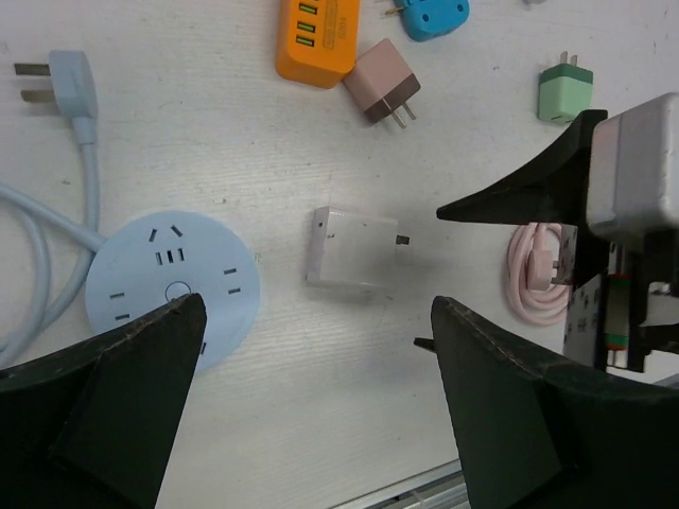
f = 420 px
Q1. Would a straight-line move of 41 centimeters from the gripper's fingertips be enough to reach the orange power strip?
[a] Yes
[b] No
A1. a

Q2. Judging by the image, which way, down or up, should the orange power strip go to reach the white plug adapter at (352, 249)?
[a] down
[b] up
A2. a

Q3. With a forward move of 20 centimeters, do the fingertips end up short of where they'd be level with the white plug adapter?
[a] Yes
[b] No
A3. b

